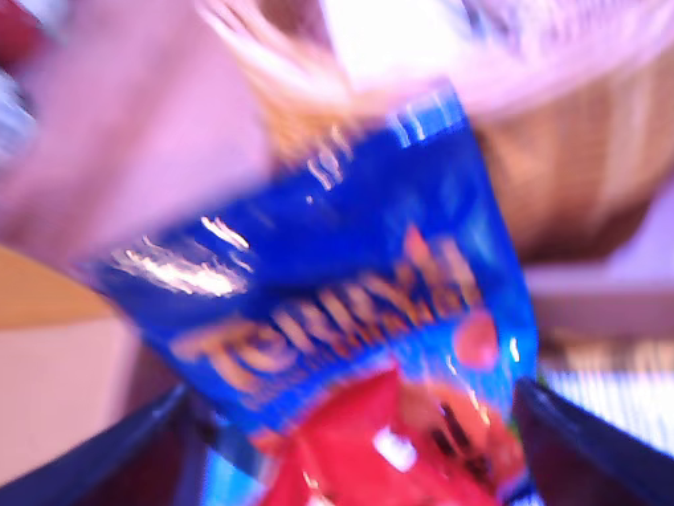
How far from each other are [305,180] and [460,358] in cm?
7.3

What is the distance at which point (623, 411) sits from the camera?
8.72 inches

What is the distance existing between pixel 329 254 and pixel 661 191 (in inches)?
6.51

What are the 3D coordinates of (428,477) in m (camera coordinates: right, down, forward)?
(0.025, 0.062, 0.166)

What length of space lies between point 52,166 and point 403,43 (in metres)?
0.297

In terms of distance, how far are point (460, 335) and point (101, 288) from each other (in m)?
0.106

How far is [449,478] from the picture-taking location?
6.67 inches

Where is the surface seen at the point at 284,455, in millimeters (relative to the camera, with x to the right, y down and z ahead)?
(-16, 60, 177)

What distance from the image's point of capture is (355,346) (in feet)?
0.593

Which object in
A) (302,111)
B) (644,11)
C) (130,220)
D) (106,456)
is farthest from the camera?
(130,220)

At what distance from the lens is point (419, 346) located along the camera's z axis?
0.183 m

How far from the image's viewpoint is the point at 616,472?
91 mm

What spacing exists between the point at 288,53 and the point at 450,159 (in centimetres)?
6.4

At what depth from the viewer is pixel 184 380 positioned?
183 mm

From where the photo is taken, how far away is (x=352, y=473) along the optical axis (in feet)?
0.551

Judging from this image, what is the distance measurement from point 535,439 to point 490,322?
0.218 feet

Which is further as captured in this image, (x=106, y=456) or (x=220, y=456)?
(x=220, y=456)

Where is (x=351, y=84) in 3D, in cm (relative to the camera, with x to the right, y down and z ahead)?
(0.4, -4.9, 17.4)

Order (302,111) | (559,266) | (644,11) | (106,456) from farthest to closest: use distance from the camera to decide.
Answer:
1. (559,266)
2. (302,111)
3. (644,11)
4. (106,456)

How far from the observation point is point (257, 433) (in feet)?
0.623

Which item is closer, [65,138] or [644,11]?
[644,11]

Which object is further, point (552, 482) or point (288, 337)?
point (288, 337)

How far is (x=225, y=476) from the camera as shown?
25.6 centimetres
